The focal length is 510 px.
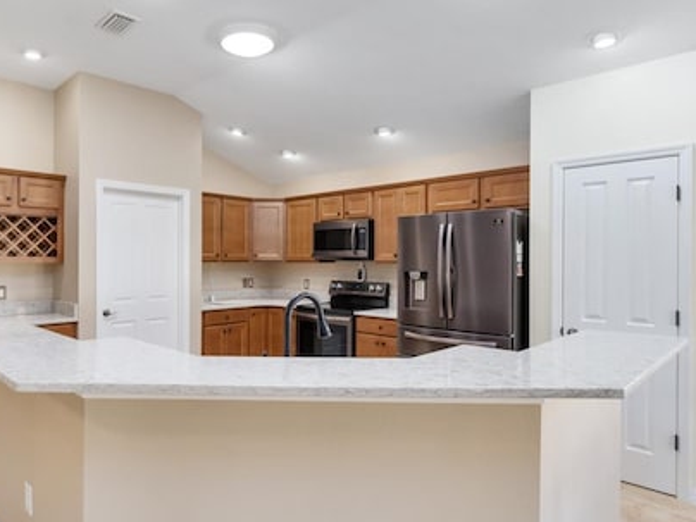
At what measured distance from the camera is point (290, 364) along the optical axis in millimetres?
1499

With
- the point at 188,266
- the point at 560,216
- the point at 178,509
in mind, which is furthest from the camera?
the point at 188,266

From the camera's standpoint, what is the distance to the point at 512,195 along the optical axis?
14.5ft

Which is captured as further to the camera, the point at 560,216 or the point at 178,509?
the point at 560,216

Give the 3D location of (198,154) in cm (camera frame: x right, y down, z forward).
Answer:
(-146, -103, 478)

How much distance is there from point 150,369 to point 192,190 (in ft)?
11.8

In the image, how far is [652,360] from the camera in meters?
1.67

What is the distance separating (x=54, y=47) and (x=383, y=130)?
2.83 m

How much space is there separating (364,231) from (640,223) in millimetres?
2534

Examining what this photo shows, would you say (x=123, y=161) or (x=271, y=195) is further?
(x=271, y=195)

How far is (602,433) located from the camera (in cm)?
216

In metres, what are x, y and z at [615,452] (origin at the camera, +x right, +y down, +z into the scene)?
(1.14, 0.83, 2.35)

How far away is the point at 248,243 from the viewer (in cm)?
605

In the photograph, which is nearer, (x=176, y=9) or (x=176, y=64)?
(x=176, y=9)

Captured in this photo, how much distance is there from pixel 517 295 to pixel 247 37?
101 inches

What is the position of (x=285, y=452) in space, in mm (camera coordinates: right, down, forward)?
(-196, 580, 1513)

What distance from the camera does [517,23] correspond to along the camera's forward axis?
3103mm

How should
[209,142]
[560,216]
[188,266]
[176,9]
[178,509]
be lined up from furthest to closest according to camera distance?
1. [209,142]
2. [188,266]
3. [560,216]
4. [176,9]
5. [178,509]

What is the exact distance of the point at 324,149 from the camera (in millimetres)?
5406

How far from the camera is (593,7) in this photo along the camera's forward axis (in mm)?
2894

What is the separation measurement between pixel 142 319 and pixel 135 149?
1511mm

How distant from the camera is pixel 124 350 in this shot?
165cm

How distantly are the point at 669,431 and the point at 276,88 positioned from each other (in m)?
3.67
